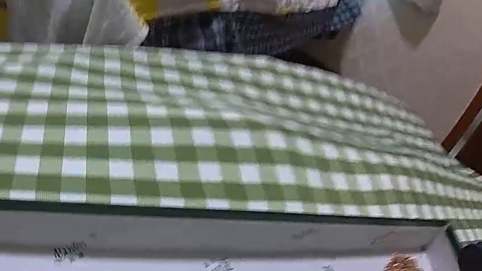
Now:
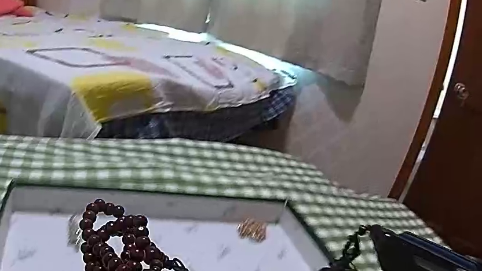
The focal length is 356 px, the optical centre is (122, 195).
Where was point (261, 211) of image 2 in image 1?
[409, 238]
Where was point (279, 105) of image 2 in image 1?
[345, 15]
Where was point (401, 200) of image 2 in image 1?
[457, 148]
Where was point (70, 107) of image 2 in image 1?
out of view
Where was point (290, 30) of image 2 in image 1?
out of view
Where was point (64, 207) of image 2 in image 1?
[86, 244]
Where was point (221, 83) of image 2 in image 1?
out of view
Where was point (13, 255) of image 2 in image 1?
out of view
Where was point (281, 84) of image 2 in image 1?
out of view
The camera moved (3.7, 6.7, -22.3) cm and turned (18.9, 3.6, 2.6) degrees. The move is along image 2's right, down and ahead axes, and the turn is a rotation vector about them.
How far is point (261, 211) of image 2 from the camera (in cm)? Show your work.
Same point in image 1: (409, 238)
Lens distortion: too large to triangulate
Depth by eye ≈ 41.4 cm
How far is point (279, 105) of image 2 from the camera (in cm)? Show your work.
Same point in image 1: (345, 15)
Lens distortion: too large to triangulate
Depth by eye ≈ 148.2 cm
